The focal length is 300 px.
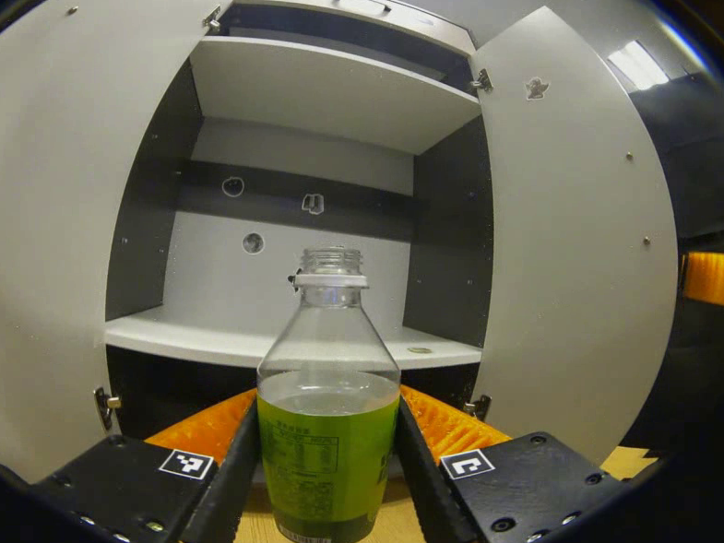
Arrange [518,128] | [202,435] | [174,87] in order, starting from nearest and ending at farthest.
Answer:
1. [202,435]
2. [174,87]
3. [518,128]

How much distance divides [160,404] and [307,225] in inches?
18.22

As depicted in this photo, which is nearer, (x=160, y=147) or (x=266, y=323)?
(x=160, y=147)

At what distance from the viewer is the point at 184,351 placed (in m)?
0.235

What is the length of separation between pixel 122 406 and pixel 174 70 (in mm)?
431

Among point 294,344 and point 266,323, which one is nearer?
point 294,344

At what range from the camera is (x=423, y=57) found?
42.8cm

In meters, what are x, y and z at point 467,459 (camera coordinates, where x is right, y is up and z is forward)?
(0.034, -0.067, 0.071)

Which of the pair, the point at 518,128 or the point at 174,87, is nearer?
the point at 174,87

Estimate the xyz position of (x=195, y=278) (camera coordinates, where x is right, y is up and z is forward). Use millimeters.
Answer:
(-294, -18, 471)

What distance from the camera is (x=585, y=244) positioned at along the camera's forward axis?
0.243 meters

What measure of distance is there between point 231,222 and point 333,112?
0.962 feet

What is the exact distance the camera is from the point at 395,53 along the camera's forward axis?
427 millimetres

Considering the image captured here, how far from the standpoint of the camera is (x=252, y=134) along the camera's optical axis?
49.5cm

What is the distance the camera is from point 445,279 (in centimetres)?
49.5

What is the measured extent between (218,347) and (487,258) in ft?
1.182

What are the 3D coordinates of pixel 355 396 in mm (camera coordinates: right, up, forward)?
(-2, -53, 102)

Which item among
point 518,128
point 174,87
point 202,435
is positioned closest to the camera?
point 202,435

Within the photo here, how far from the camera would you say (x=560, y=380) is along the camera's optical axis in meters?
0.246

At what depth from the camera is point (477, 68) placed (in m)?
0.381

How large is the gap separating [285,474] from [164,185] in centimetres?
44.2

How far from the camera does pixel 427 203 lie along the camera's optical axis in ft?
1.874

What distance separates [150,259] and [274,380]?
378mm
